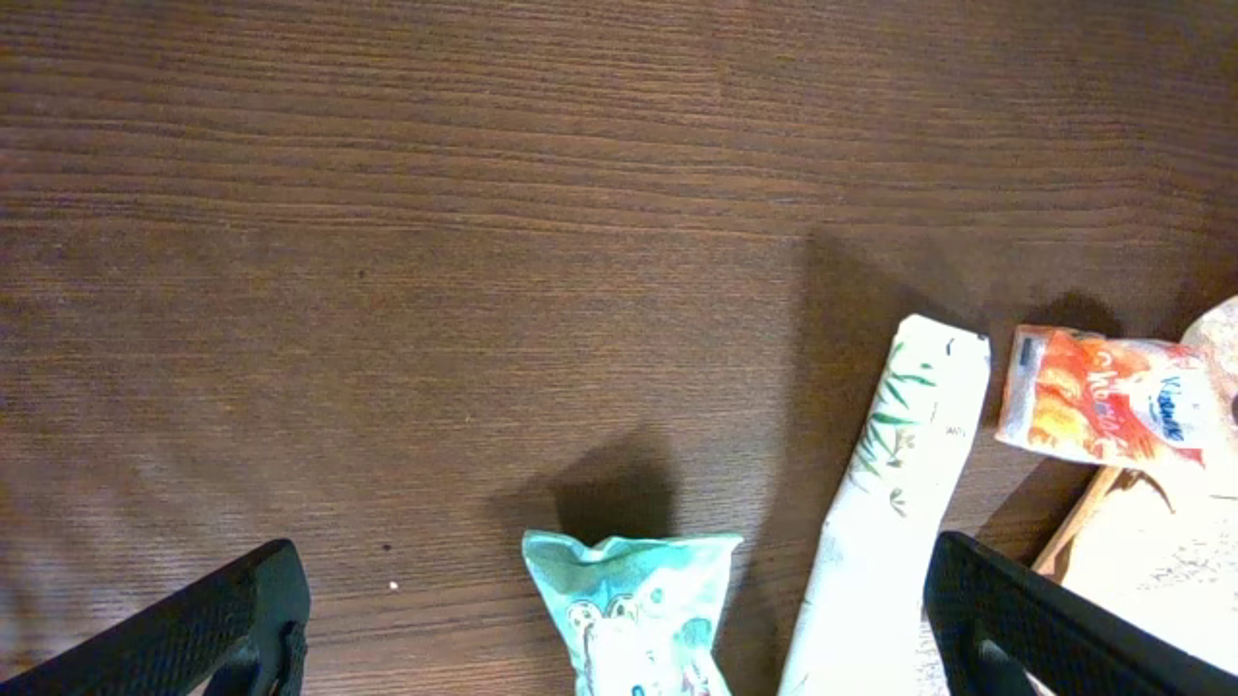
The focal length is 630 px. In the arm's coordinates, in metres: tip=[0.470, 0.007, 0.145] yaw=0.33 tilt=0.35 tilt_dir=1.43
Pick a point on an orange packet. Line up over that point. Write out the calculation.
Orange packet: at (1107, 403)
Going straight down, the gripper lands at: (554, 377)
Error right in the image ≈ 0.226 m
Error up in the image ≈ -0.010 m
Image right, in the arm's axes = (cos(yaw), sin(yaw)) = (cos(0.33), sin(0.33)) = (0.946, 0.324)
Image up, in the arm's axes = (-sin(yaw), cos(yaw)) = (-0.324, 0.946)
Move = error right × image right + error up × image up = 0.226 × (0.946, 0.324) + (-0.010) × (-0.324, 0.946) = (0.217, 0.064) m
New position = tip + move = (0.470, 0.007) + (0.217, 0.064) = (0.687, 0.071) m
Length of the move = √(0.217² + 0.064²) = 0.226 m
Lined up already (within 0.02 m)? 0.226 ≥ 0.02, so no
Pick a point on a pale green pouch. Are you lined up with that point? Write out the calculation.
Pale green pouch: at (633, 590)
Going straight down, the gripper lands at: (554, 377)
Error right in the image ≈ 0.026 m
Error up in the image ≈ -0.072 m
Image right, in the arm's axes = (cos(yaw), sin(yaw)) = (cos(0.33), sin(0.33)) = (0.946, 0.324)
Image up, in the arm's axes = (-sin(yaw), cos(yaw)) = (-0.324, 0.946)
Move = error right × image right + error up × image up = 0.026 × (0.946, 0.324) + (-0.072) × (-0.324, 0.946) = (0.048, -0.060) m
New position = tip + move = (0.470, 0.007) + (0.048, -0.060) = (0.518, -0.053) m
Length of the move = √(0.048² + (-0.060)²) = 0.077 m
Lined up (within 0.02 m)? 0.077 ≥ 0.02, so no
